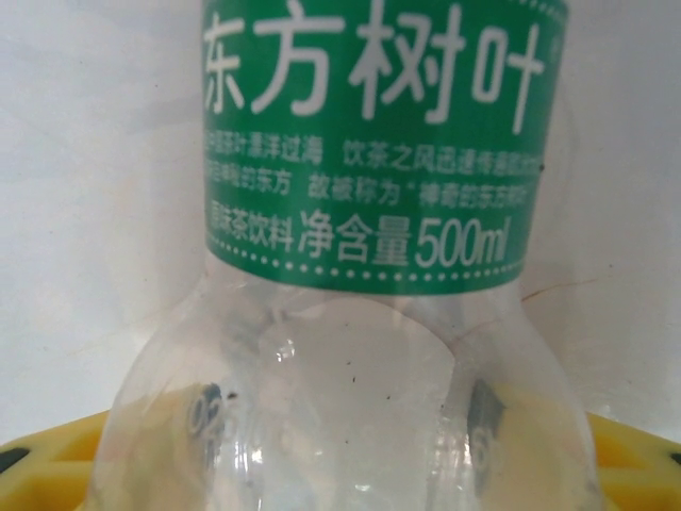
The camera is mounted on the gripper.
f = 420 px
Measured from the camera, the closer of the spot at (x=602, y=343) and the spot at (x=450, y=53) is the spot at (x=450, y=53).
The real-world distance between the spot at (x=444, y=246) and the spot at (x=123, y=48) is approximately 7.7 cm.
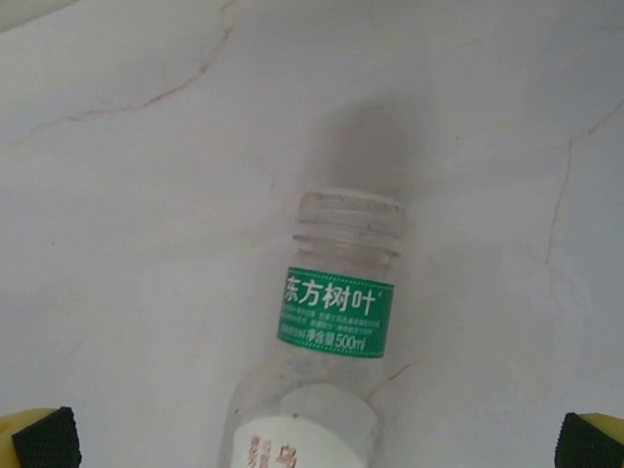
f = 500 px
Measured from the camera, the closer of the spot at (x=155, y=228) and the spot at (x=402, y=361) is the spot at (x=402, y=361).
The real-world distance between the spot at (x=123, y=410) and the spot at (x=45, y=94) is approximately 17.3 cm.
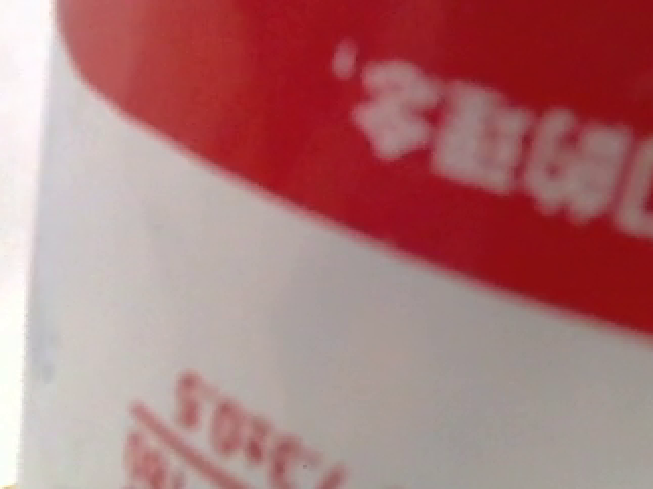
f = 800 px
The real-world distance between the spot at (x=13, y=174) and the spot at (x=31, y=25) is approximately 5.6 cm.
